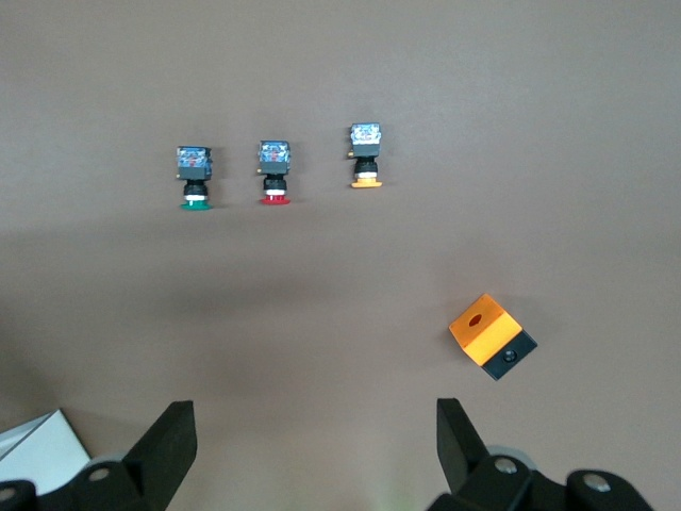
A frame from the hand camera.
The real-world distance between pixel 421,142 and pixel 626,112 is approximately 26.5 centimeters.
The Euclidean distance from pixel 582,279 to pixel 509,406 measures 21.7 centimeters.
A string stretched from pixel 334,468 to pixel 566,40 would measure 68.1 centimeters.
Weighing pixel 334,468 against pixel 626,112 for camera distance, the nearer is pixel 626,112.
